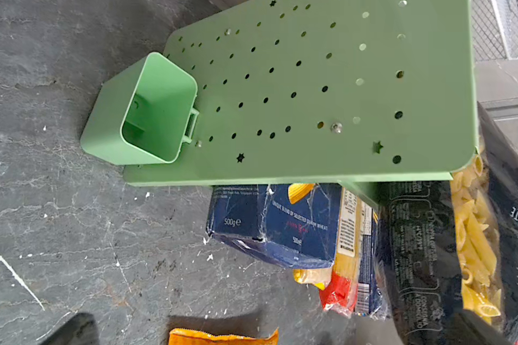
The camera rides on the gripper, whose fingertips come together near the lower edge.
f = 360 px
Say whether the penne bag seen at column 472, row 227 is less than 16 in from the pincer tips. Yes or no? -> yes
